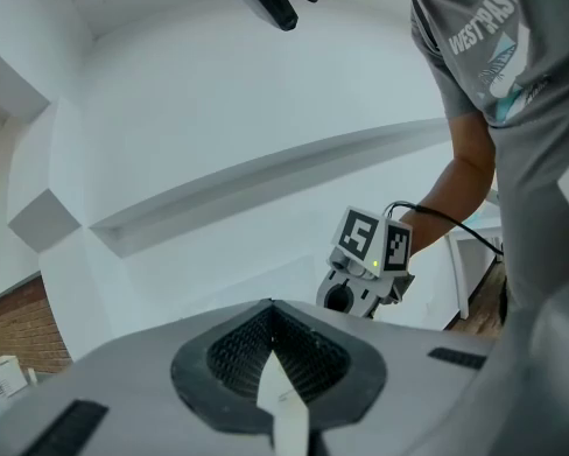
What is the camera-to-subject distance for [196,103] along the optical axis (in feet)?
1.91

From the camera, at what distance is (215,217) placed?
0.73 m

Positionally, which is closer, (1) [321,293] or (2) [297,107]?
(1) [321,293]

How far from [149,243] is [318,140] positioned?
859 millimetres

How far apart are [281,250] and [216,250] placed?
28.6 centimetres

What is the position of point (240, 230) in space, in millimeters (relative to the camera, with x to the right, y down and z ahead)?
(-190, 12, 751)

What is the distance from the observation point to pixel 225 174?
64.5cm

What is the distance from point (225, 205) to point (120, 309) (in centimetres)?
63.1

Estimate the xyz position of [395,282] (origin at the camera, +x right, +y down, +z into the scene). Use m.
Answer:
(0.140, 0.071, 0.202)

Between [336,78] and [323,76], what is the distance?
0.07 meters

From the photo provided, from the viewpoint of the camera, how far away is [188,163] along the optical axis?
56.8 centimetres

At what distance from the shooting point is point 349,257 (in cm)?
22.5

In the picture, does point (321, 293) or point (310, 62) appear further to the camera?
point (310, 62)

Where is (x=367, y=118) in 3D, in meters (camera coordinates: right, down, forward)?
(0.399, -0.504, 0.696)

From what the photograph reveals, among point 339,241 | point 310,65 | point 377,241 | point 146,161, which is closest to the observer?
point 377,241

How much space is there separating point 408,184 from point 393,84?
60.5 cm

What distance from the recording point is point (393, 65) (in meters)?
0.76

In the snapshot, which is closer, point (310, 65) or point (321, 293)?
point (321, 293)

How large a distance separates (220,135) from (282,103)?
293 millimetres

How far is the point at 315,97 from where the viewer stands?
64.7 cm

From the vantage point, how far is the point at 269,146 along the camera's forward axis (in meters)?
0.62

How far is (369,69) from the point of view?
2.334ft

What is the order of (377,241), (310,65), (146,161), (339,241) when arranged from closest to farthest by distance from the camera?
(377,241)
(339,241)
(146,161)
(310,65)
